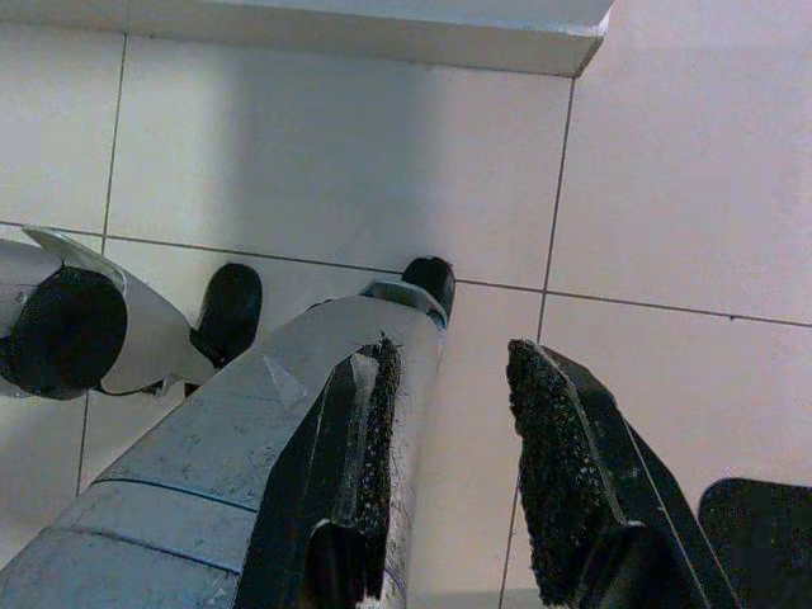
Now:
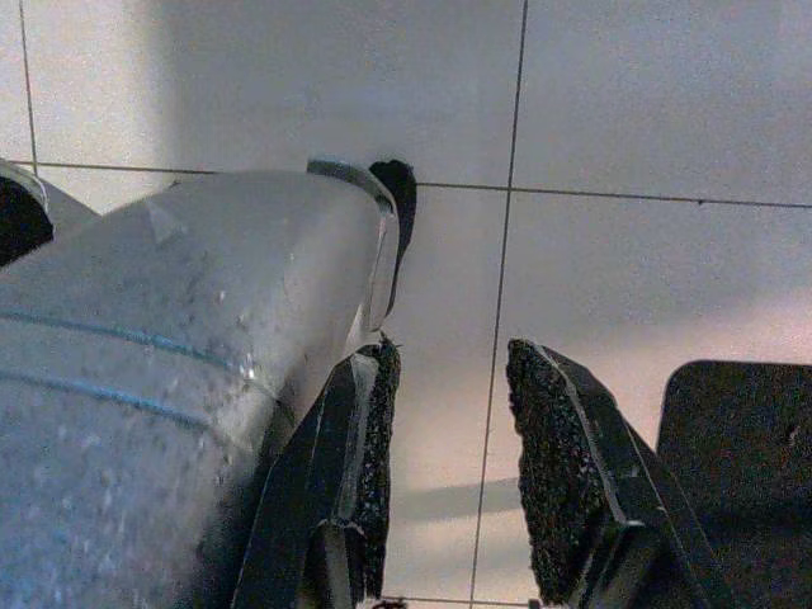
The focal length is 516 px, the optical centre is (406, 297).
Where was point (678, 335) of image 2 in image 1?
[709, 449]
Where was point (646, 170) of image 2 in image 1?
[677, 283]
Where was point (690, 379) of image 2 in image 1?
[724, 498]
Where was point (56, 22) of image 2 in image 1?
[146, 114]
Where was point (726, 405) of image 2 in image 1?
[761, 530]
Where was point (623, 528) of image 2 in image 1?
on the gripper
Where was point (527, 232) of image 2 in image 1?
[559, 334]
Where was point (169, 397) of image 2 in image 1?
hidden
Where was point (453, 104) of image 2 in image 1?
[495, 209]
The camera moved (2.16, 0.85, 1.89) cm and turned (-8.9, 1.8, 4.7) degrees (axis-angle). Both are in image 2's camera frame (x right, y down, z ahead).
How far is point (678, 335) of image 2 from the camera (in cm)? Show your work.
Same point in image 1: (709, 449)
Lens distortion: small
Corrected for the turn = (709, 449) rotated by (8.9, -1.8, -4.7) degrees = (687, 340)
Parallax in x = 687 − 678 = 9 px, too small to triangulate
Depth ≈ 63.3 cm
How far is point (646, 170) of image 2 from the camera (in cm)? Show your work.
Same point in image 1: (677, 283)
Lens distortion: small
Corrected for the turn = (677, 283) rotated by (8.9, -1.8, -4.7) degrees = (656, 181)
Parallax in y = 181 − 170 = 11 px
Pixels from centre = 181 − 297 = -116 px
Depth = (focal length × move down − pixels from centre × move ahead) / parallax = (516 × 0.85 − (-116) × 1.89) / 11 = (438.6 − (-219.24)) / 11 = 657.84 / 11 = 59.8 cm
